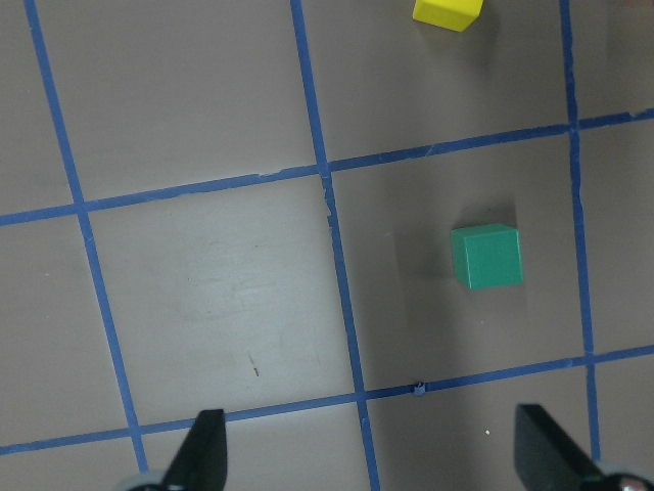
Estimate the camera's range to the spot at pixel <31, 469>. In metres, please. around 0.508 metres
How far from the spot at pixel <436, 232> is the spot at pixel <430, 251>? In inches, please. around 0.8 inches
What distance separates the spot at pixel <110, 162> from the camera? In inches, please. around 17.9 inches
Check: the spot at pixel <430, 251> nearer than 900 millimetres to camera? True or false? true
